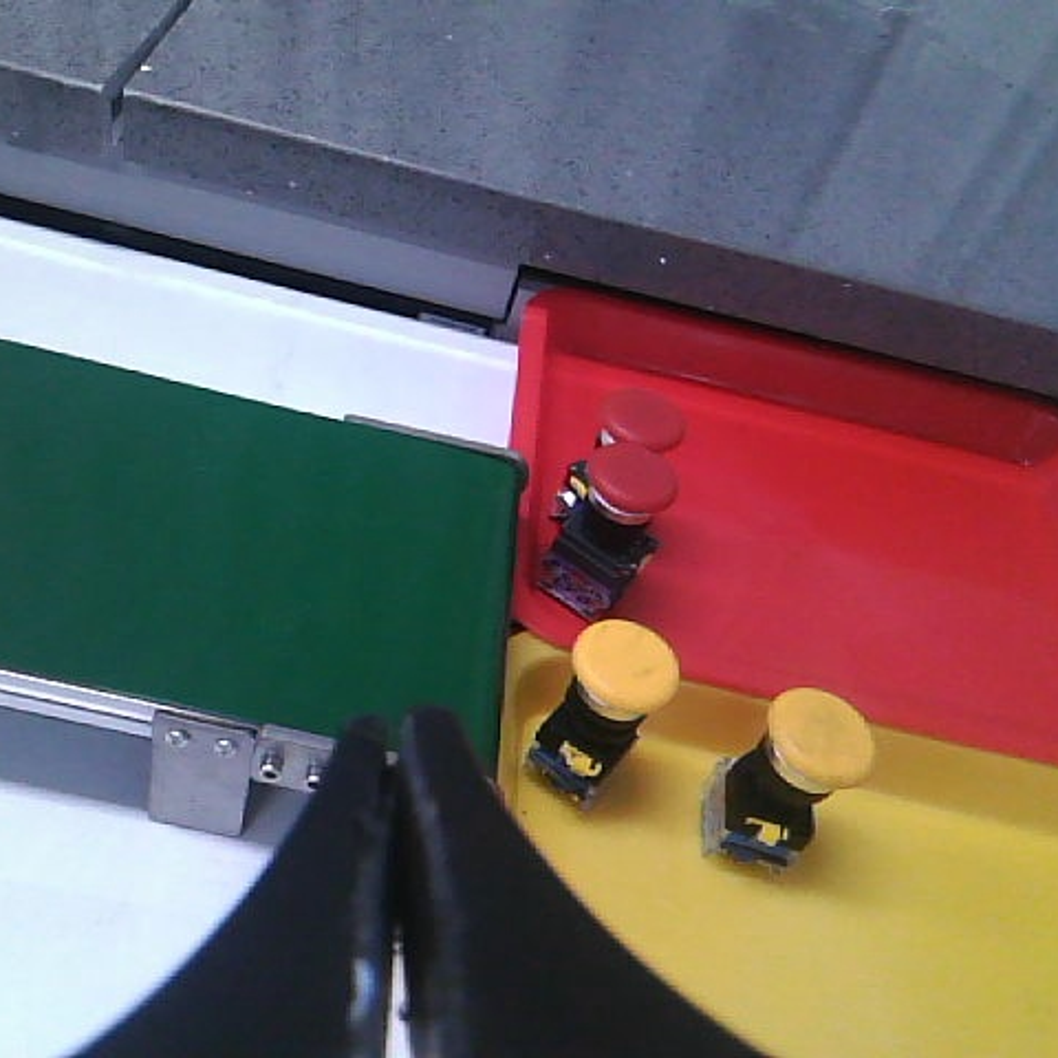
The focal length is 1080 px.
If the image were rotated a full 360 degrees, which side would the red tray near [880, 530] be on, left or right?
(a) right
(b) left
a
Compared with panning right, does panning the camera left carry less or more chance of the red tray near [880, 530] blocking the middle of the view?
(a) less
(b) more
a
